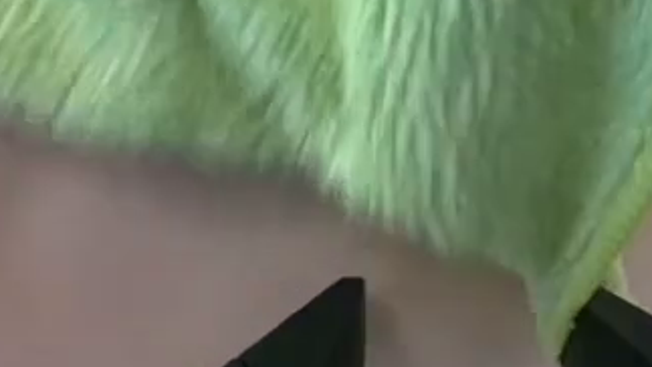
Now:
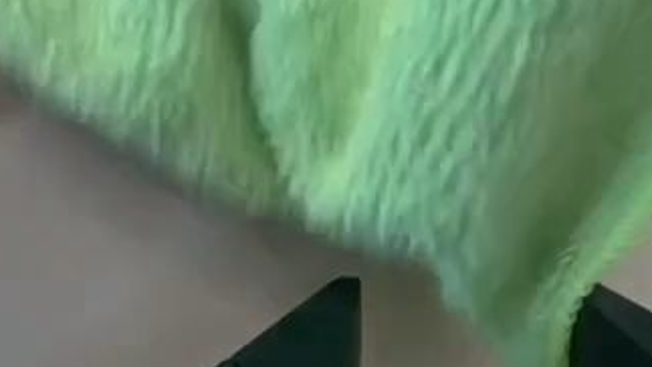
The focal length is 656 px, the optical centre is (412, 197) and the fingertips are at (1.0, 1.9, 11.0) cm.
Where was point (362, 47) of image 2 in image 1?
out of view
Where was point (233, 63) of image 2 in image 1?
[210, 39]
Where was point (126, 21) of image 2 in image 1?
[94, 26]
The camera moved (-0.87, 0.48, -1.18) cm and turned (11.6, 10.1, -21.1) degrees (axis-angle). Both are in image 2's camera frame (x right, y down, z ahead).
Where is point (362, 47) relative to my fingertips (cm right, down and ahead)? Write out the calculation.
Same point in image 1: out of view, so can't triangulate
Estimated depth ~ 9.6 cm
Right of the camera = (x - centre x) * depth / focal length = (362 - 412) * 9.6 / 656 = -0.7 cm
Down from the camera = (y - centre y) * depth / focal length = (47 - 197) * 9.6 / 656 = -2.2 cm
From the fingertips = (right, down, depth) - fingertips = (-0.7, -2.2, 9.6) - (1.0, 1.9, 11.0) = (-1.7, -4.1, -1.4) cm
Between the fingers? no
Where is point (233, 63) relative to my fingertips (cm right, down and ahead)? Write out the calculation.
Same point in image 1: (210, 39)
Lens distortion: small
Corrected for the turn = (210, 39) rotated by (-11.6, -10.1, 21.1) degrees = (138, 82)
Shift in x = 138 - 233 = -95 px
Pixels from centre = 138 - 412 = -274 px
Depth = (focal length * move right - pixels from centre * move ahead) / shift = (656 * (-0.87) - (-274) * (-1.18)) / (-95) = (-570.72 - 323.32) / (-95) = -894.04 / (-95) = 9.4 cm
Right of the camera = (x - centre x) * depth / focal length = (233 - 412) * 9.4 / 656 = -2.6 cm
Down from the camera = (y - centre y) * depth / focal length = (63 - 197) * 9.4 / 656 = -1.9 cm
From the fingertips = (right, down, depth) - fingertips = (-2.6, -1.9, 9.4) - (1.0, 1.9, 11.0) = (-3.6, -3.8, -1.6) cm
Between the fingers? no
